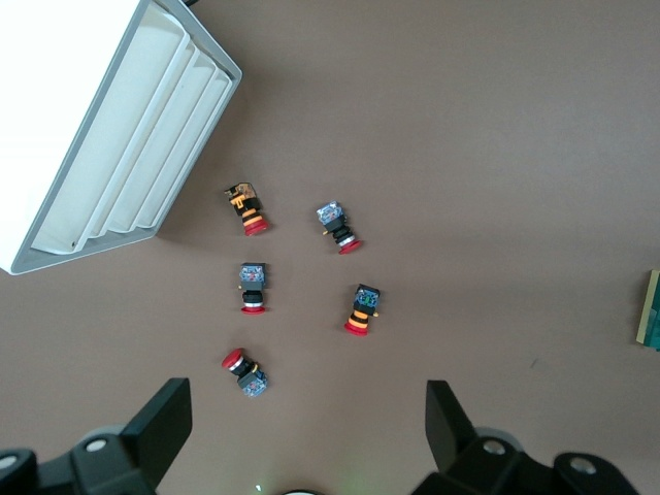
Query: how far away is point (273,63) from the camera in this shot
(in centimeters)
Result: roughly 58.5 centimeters
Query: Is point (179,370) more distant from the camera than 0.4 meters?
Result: yes
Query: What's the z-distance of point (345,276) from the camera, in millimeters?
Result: roughly 636 millimeters
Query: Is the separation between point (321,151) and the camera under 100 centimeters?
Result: yes
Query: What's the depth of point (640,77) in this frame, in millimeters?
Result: roughly 582 millimeters
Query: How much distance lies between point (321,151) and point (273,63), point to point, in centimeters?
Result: roughly 14.4 centimeters
